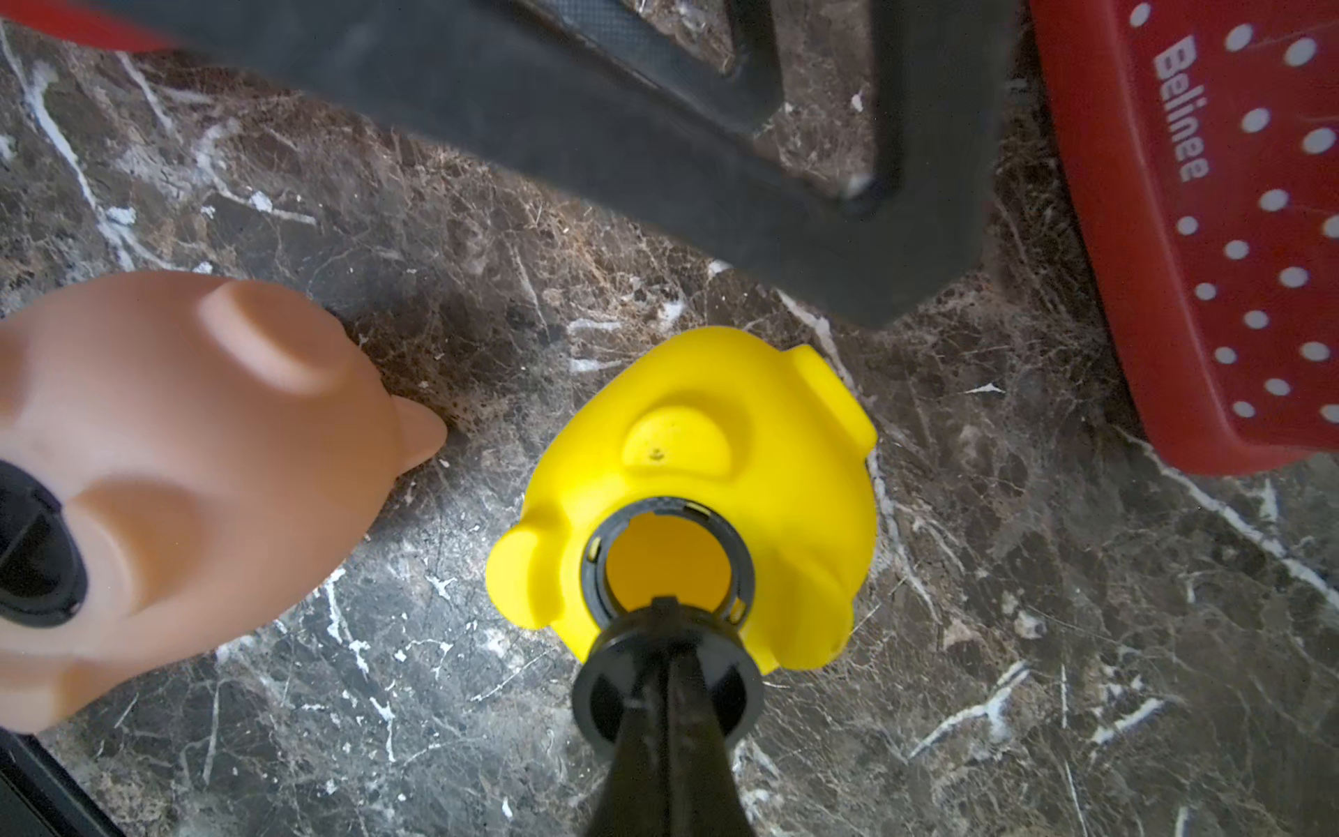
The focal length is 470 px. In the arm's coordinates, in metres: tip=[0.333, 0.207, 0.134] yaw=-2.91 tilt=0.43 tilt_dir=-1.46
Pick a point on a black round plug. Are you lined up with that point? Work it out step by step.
Black round plug: pixel (602, 695)
Where the gripper would land: (663, 607)
Error right in the image ≈ -0.013 m
Error up in the image ≈ 0.000 m
Image right, in the arm's axes = (cos(yaw), sin(yaw)) = (cos(-2.91), sin(-2.91)) = (-0.973, -0.230)
Image up, in the arm's axes = (-sin(yaw), cos(yaw)) = (0.230, -0.973)
Move = error right × image right + error up × image up = -0.013 × (-0.973, -0.230) + 0.000 × (0.230, -0.973) = (0.013, 0.003) m
Goal = tip + move = (0.333, 0.207) + (0.013, 0.003) = (0.346, 0.210) m
Distance to move = √(0.013² + 0.003²) = 0.013 m
Lined up (within 0.02 m)? 0.013 < 0.02, so yes
